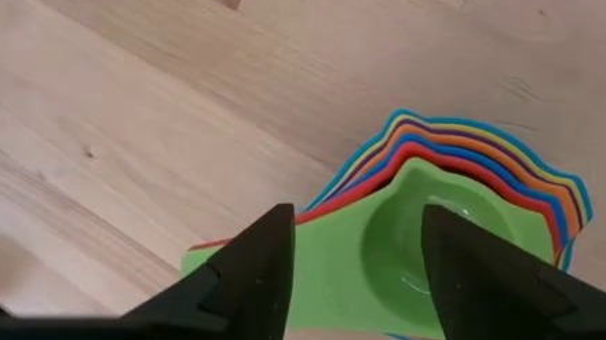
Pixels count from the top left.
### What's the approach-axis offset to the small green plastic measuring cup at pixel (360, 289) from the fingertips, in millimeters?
The small green plastic measuring cup at pixel (360, 289): 25 millimeters.

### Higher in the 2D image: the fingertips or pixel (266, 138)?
In the 2D image, pixel (266, 138) appears higher than the fingertips.

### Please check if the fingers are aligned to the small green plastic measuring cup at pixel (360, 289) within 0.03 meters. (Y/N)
N

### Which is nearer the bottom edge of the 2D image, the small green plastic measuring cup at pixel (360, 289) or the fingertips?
The small green plastic measuring cup at pixel (360, 289) is closer to the bottom edge than the fingertips.

